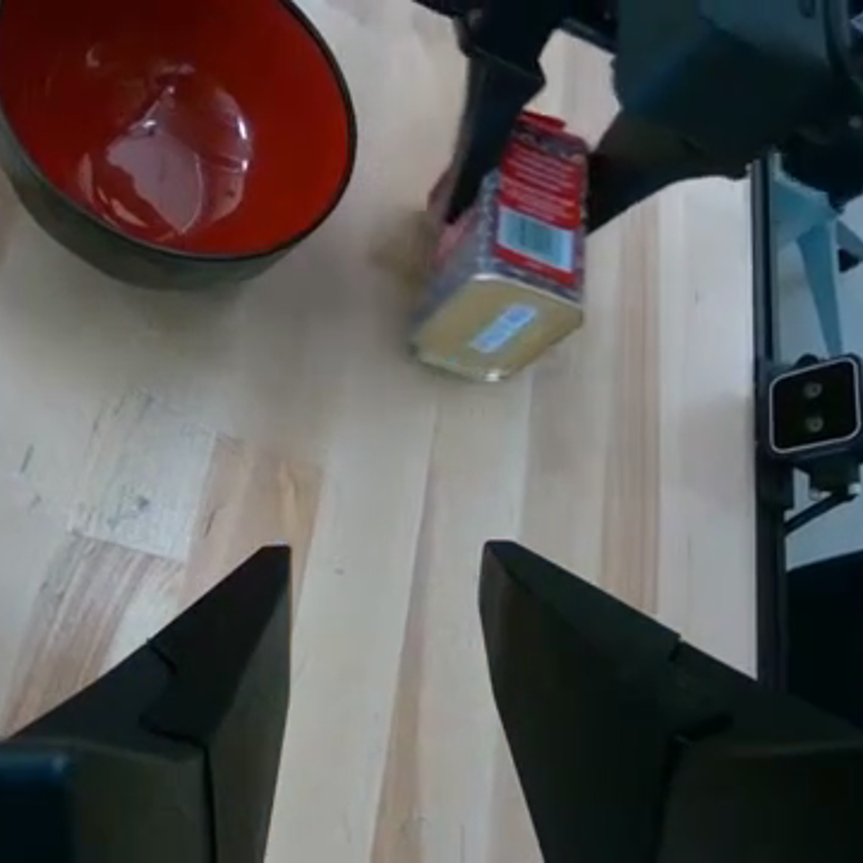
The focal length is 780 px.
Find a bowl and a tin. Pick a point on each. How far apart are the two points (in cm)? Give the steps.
Bowl: pixel (173, 121), depth ≈ 27.0 cm
Tin: pixel (509, 240), depth ≈ 27.1 cm
Difference in the image plane ≈ 12.4 cm
Depth difference = 27.1 − 27.0 = 0.1 cm
Straight-line distance = √(difference in the image plane² + depth difference²) = √(12.4² + 0.1²) = 12.4 cm
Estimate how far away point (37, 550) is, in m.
0.247
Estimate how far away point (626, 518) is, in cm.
34.9
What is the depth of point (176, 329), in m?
0.285
